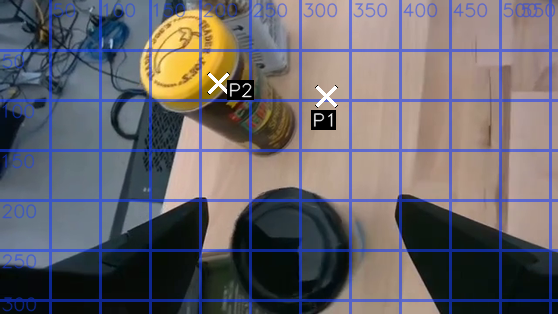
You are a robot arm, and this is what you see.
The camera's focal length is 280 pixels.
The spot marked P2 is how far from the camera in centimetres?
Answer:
~12.7 centimeters
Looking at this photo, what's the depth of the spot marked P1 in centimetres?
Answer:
~21.6 centimeters
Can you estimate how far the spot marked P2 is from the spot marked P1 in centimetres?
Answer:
~10.9 centimeters
